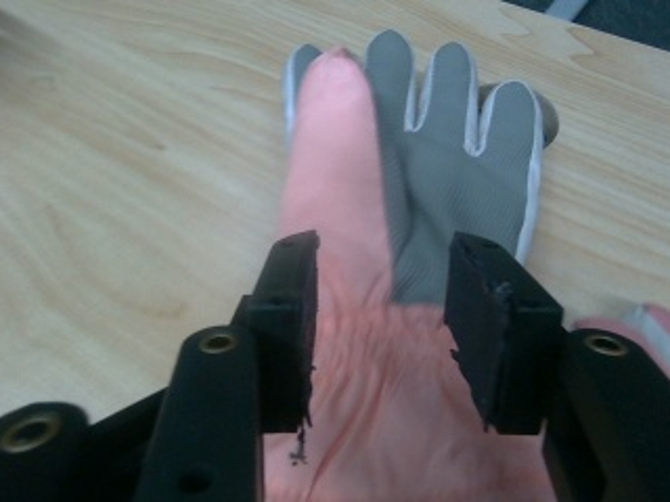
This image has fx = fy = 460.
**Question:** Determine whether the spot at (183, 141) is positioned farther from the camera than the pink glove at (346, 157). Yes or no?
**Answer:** Yes.

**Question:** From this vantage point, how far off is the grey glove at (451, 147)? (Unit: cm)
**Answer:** 18.0

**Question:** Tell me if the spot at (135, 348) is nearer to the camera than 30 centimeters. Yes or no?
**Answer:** Yes.

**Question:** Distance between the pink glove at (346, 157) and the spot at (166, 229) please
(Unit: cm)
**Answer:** 10.1

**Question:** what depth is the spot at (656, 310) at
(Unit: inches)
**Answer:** 5.9

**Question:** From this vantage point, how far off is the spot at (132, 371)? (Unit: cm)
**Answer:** 18.0

